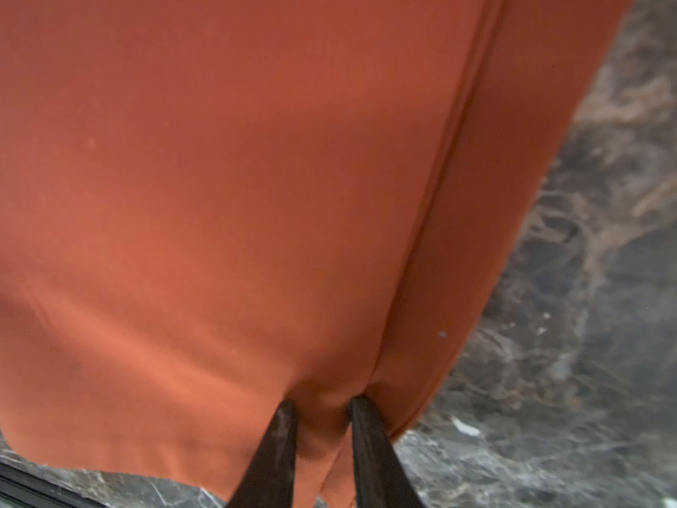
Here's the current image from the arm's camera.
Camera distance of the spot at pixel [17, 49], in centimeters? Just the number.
6.6

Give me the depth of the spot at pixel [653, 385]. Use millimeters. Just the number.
74

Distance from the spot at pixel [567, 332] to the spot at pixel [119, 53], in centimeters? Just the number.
12.4

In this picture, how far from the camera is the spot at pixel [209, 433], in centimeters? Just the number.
11.1

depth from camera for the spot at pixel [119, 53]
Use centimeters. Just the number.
6.3

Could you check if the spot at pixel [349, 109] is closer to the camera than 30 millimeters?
no

